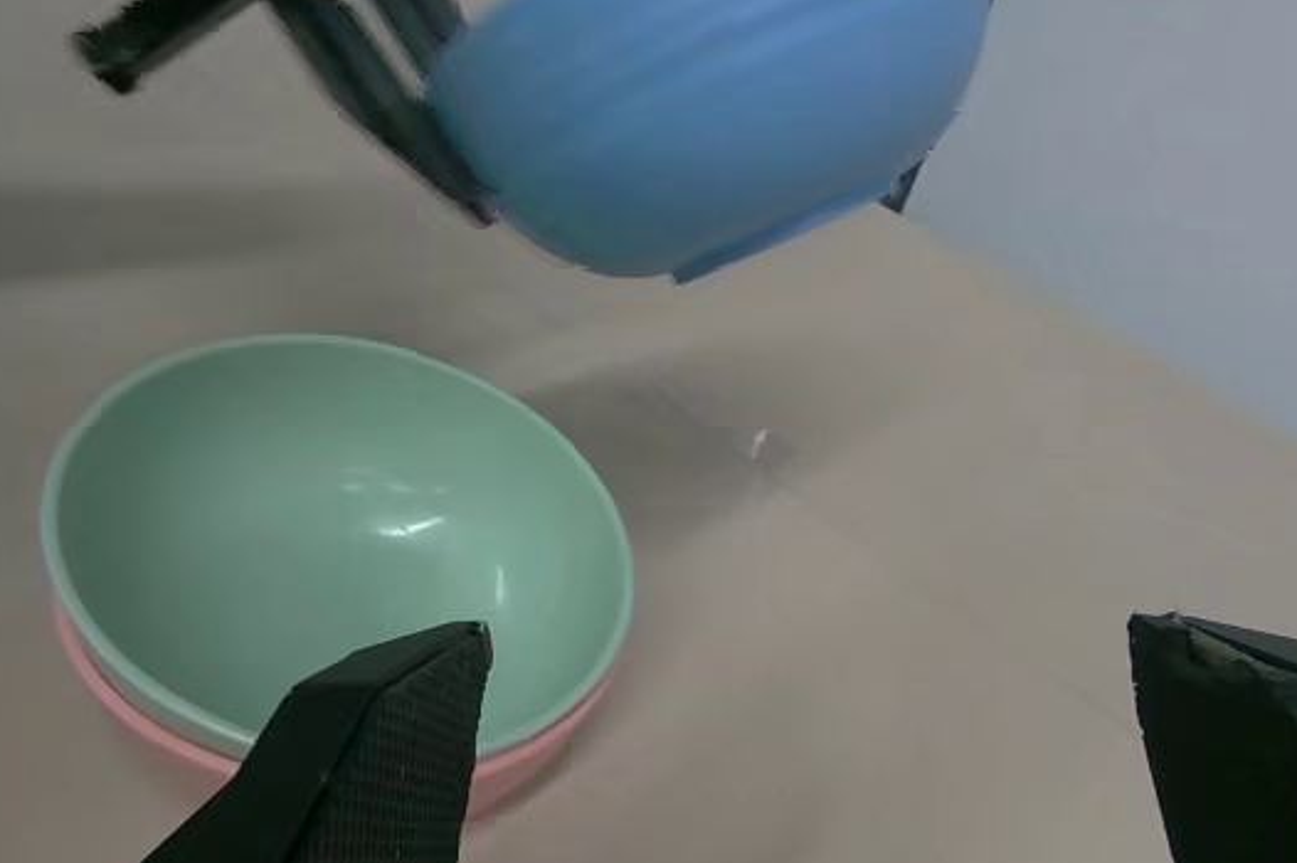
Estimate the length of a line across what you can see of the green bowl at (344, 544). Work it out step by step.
Real size ≈ 13.5 cm
Endpoints: (45, 548), (627, 542)
Size in the image = sqrt((627 - 45)^2 + (548 - 542)^2) = 582 px
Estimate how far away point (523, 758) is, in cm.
23.7
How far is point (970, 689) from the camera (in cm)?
35.0
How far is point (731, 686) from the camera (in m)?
0.309
